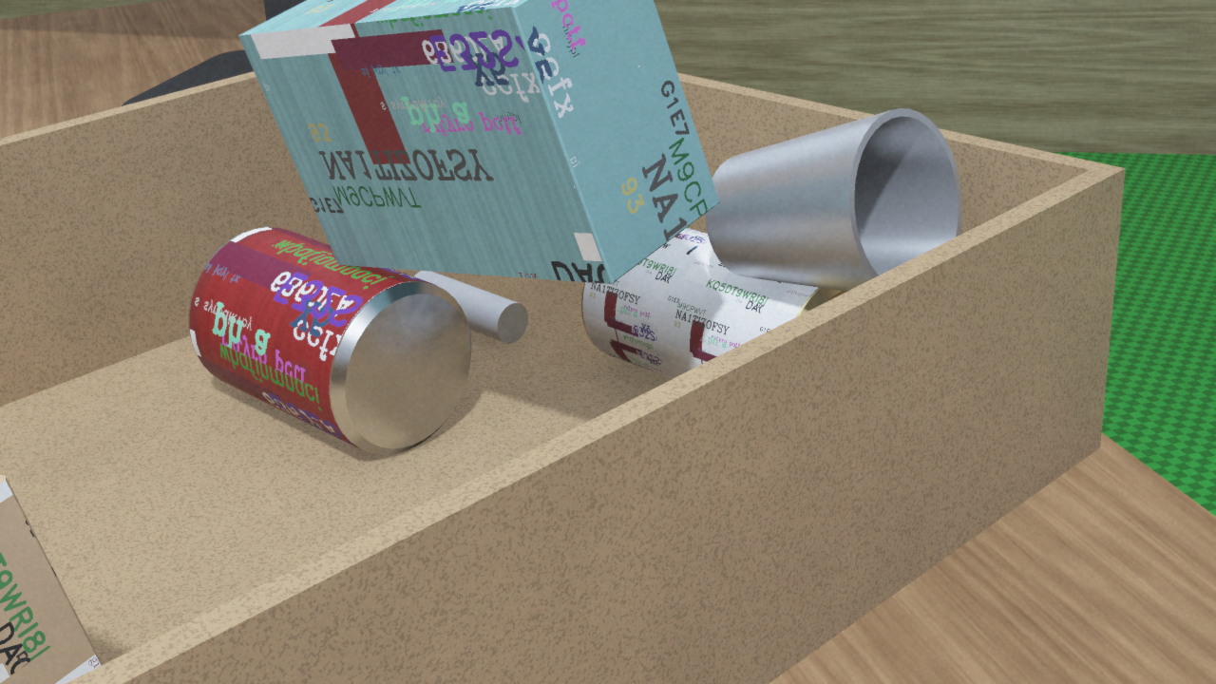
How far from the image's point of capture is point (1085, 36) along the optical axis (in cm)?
284.4

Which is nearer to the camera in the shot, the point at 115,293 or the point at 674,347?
the point at 674,347

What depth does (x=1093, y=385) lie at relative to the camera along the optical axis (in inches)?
26.20

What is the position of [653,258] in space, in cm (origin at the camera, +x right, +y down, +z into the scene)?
(2.0, -3.6, 72.4)

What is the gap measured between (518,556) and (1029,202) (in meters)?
0.263

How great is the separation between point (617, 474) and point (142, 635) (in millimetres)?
215

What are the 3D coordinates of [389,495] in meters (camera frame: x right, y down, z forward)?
(-0.087, 0.061, 0.668)

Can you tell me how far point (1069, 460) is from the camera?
667 mm

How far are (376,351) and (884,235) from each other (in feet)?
0.683

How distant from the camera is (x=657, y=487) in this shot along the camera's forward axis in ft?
1.570

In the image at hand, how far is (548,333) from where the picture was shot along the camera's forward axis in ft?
2.640

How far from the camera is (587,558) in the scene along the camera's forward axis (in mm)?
464

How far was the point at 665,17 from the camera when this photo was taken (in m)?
2.965

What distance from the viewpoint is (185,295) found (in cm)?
81.3

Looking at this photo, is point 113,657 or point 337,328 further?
point 337,328

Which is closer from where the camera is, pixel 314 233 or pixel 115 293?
pixel 115 293

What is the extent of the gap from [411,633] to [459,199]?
23.0 centimetres
